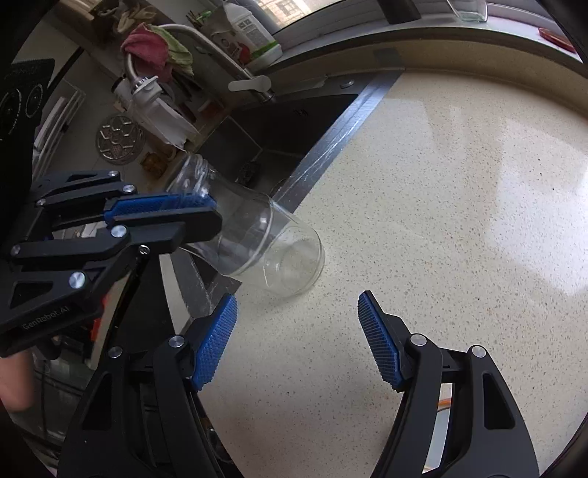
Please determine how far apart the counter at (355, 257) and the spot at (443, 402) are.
approximately 119 mm
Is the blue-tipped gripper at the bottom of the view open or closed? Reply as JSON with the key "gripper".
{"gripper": "open"}
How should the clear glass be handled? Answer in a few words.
Gently, since it could break
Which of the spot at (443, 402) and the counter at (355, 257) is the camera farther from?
the counter
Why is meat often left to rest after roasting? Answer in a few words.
To help it keep its juices
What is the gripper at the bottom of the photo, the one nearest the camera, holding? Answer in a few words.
Nothing
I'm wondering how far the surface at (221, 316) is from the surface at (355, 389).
approximately 95 mm
